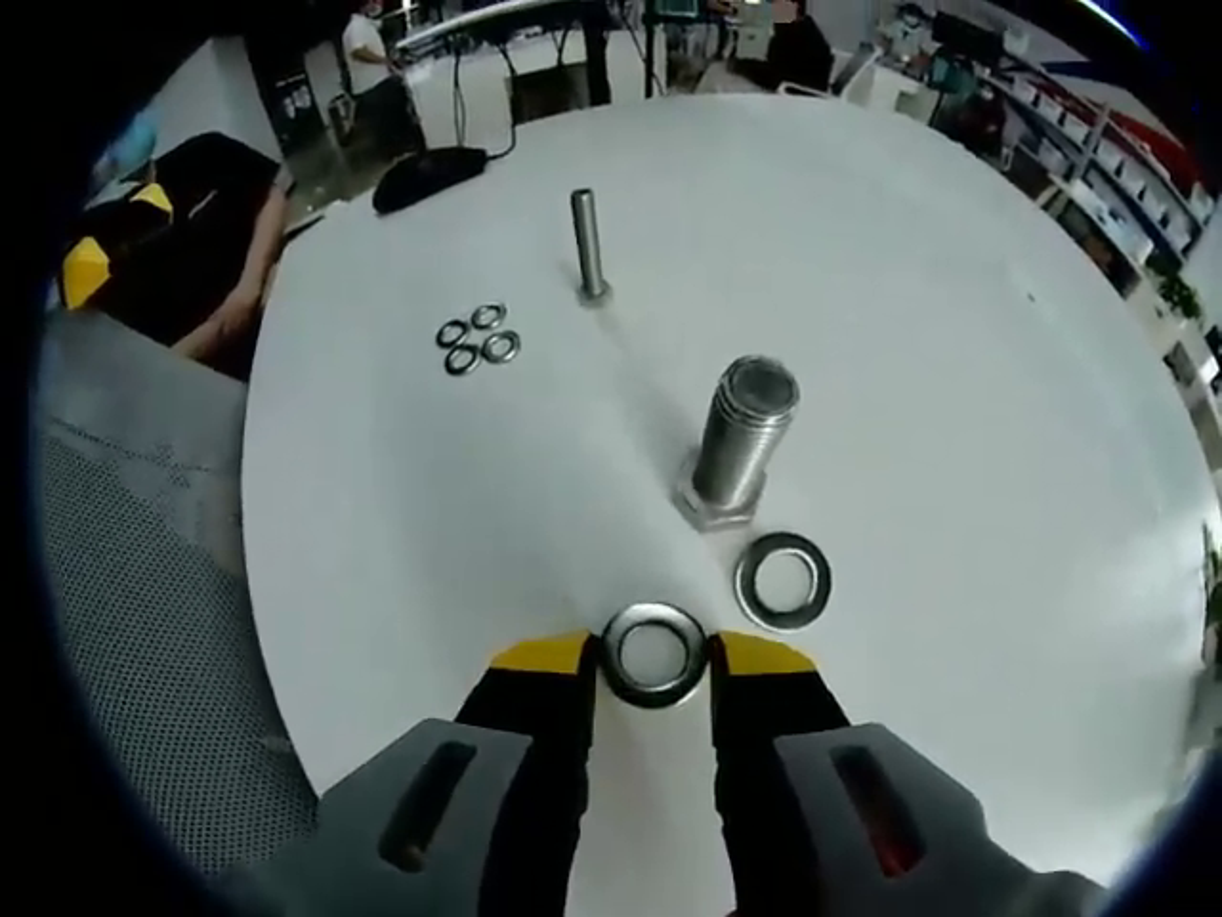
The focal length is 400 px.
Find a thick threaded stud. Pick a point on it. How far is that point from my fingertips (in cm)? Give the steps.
Where the fingertips would meet: pixel (675, 621), depth ~ 12.8 cm
Thick threaded stud: pixel (734, 440), depth ~ 9.4 cm
Ahead = object depth - fingertip depth = 9.4 - 12.8 = -3.4 cm
Right of the fingertips ~ 1.1 cm
Down from the fingertips ~ -5.9 cm
Total distance = sqrt(ahead**2 + right**2 + down**2) = sqrt((-3.4)**2 + 1.1**2 + (-5.9)**2) = 6.9 cm
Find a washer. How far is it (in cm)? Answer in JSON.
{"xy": [653, 652], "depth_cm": 12.1}
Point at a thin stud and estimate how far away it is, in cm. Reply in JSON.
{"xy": [589, 247], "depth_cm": 15.9}
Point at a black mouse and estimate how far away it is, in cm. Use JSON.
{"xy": [424, 169], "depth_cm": 24.4}
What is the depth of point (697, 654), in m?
0.120
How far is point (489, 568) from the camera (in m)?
0.133
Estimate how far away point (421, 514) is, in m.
0.142
